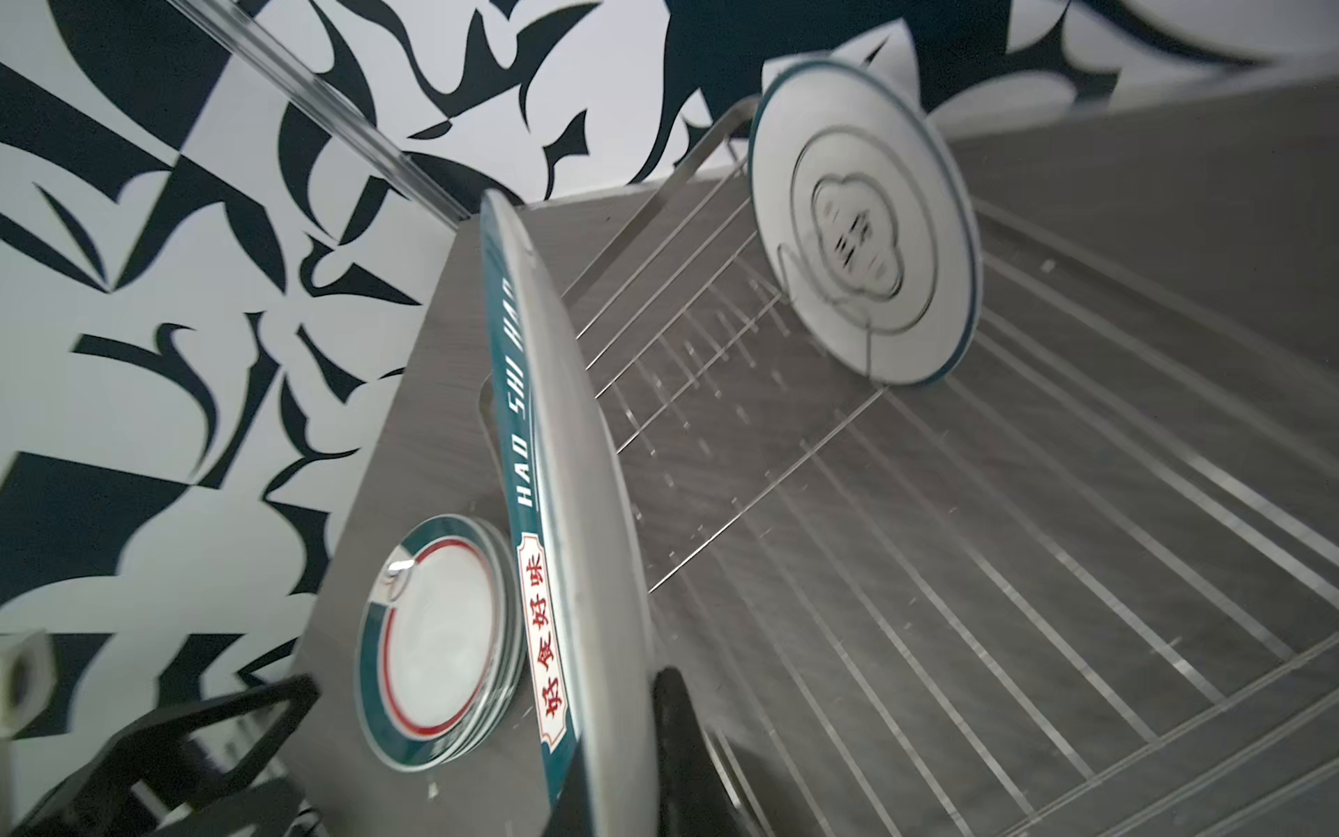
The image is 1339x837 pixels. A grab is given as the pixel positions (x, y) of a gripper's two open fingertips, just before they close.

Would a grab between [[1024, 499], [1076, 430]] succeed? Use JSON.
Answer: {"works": true}

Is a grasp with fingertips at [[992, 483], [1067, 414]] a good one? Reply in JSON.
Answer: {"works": true}

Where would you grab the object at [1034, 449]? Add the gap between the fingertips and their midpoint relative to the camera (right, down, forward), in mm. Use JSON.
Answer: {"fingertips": [[1012, 474], [1064, 434]], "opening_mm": 34, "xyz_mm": [233, 17, 274]}

